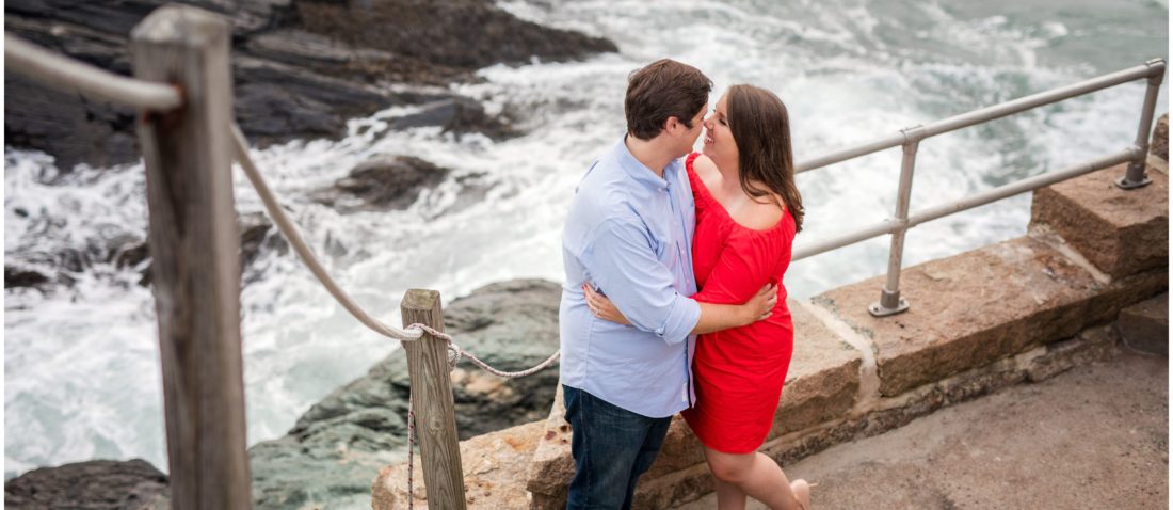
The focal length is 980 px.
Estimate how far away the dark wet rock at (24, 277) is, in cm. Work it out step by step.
Endpoints: (4, 277), (50, 277)
Physical size: about 38.2 cm
Apparent size = 50 - 4 = 46 px
Depth = focal length * physical size / apparent size = 980 * 38.2 / 46 = 813.8 cm
